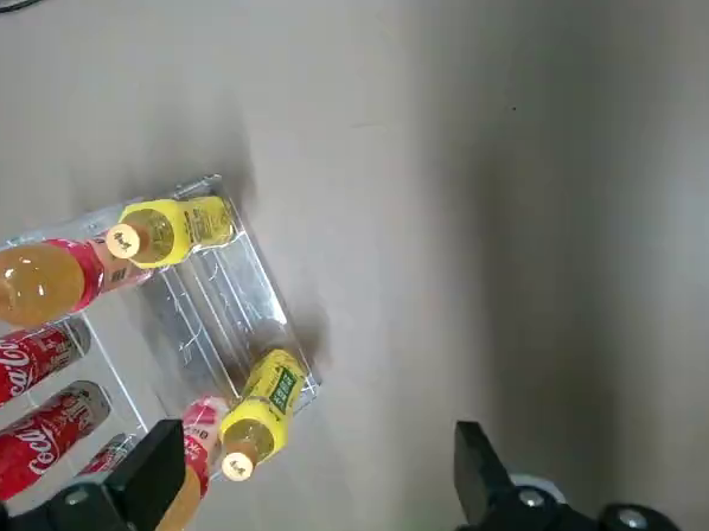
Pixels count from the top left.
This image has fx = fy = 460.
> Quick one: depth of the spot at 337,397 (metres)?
about 0.626 m
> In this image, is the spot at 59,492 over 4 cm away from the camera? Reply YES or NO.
YES
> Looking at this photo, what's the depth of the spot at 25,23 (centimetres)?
about 55.6 cm
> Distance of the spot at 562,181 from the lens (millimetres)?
about 567 mm
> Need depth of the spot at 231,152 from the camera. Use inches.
about 22.6 in
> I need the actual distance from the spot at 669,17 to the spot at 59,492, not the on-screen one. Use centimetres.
about 68.9 cm
